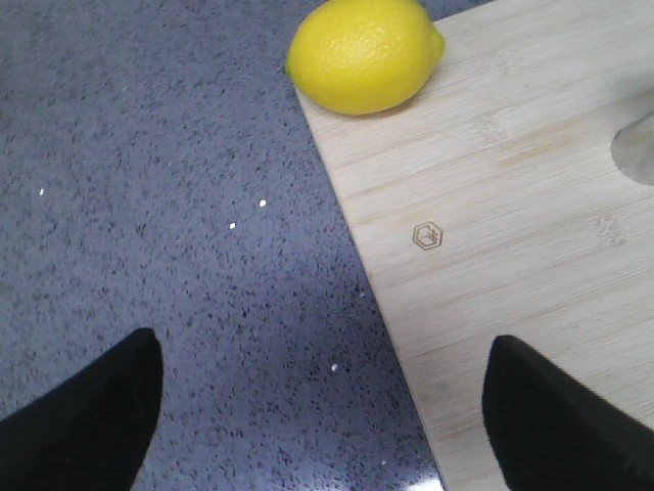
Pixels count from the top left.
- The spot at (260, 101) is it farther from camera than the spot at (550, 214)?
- yes
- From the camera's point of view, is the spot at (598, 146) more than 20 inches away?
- no
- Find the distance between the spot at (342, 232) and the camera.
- It's about 12.3 inches away.
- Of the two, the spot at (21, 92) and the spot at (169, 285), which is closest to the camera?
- It's the spot at (169, 285).
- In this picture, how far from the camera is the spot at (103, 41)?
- Approximately 14.8 inches.
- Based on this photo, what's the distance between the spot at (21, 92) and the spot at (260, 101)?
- Looks like 6.9 inches.
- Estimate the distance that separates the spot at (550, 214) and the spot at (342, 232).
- Close to 4.7 inches.
